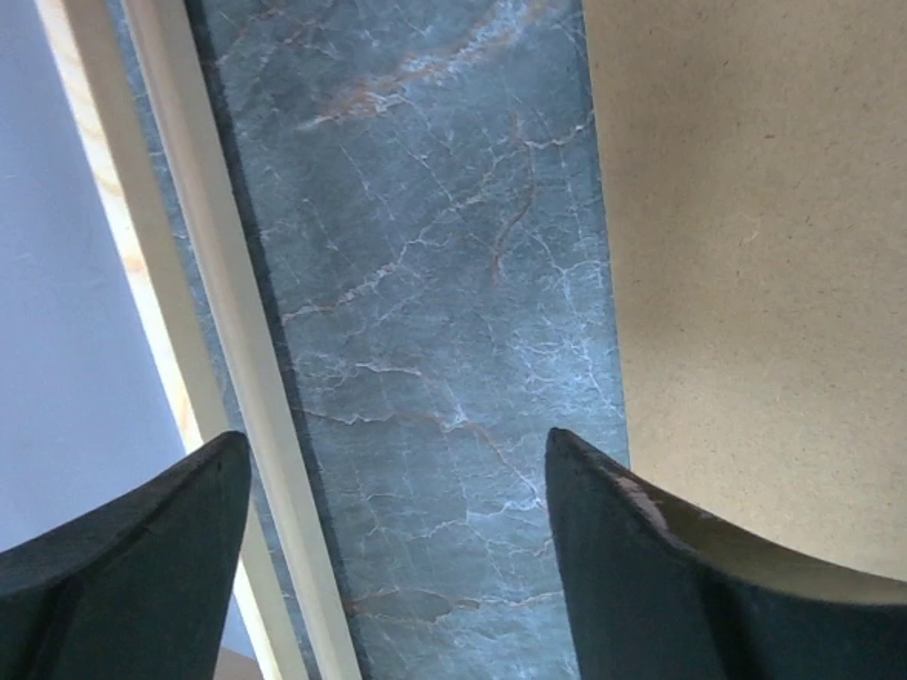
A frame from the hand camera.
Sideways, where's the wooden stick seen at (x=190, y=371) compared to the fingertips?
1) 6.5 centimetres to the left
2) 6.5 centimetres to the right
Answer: 1) 6.5 centimetres to the left
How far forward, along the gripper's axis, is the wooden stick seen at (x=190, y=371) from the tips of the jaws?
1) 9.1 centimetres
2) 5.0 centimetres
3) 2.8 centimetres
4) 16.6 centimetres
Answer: 2) 5.0 centimetres
